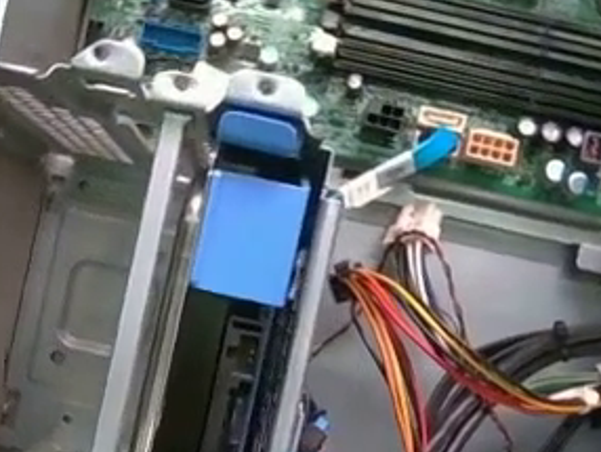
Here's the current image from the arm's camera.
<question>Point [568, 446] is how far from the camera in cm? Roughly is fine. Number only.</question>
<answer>34</answer>
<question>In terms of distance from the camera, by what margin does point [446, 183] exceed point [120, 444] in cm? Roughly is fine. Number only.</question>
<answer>16</answer>
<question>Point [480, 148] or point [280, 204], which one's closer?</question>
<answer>point [280, 204]</answer>
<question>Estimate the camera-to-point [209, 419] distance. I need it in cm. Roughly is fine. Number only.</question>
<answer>19</answer>
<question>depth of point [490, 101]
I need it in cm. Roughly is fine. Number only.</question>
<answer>33</answer>
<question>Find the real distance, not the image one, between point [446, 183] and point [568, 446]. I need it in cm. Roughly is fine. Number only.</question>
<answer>12</answer>
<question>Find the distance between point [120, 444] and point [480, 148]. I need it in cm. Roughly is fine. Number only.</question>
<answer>20</answer>
